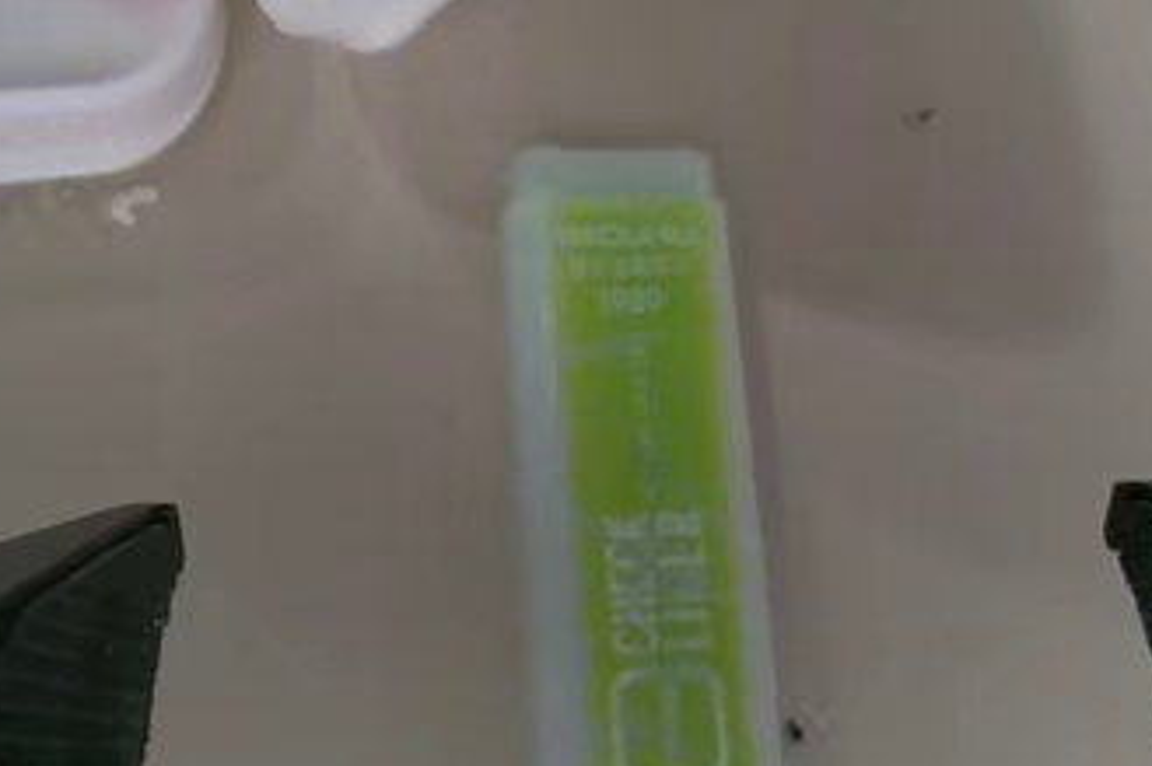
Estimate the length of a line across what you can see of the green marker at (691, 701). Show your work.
Physical size ~ 2.6 cm
Opposite edges: (541, 710), (776, 696)
Size in the image = sqrt((776 - 541)**2 + (710 - 696)**2) = 235 px
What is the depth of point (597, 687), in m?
0.148
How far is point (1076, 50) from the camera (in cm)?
18.6
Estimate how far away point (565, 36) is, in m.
0.168
